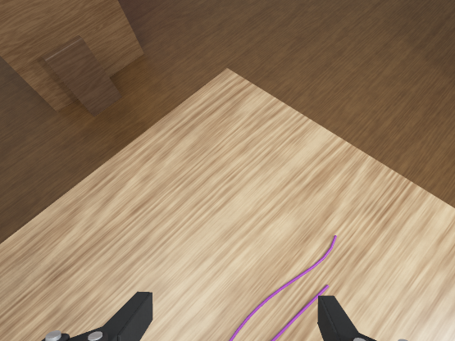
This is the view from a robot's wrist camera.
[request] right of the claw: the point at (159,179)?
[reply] no
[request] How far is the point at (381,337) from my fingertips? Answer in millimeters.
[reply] 324
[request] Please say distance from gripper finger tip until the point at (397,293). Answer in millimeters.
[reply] 341
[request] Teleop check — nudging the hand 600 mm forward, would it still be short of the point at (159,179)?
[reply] no
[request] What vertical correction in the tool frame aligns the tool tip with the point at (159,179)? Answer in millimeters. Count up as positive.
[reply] 26
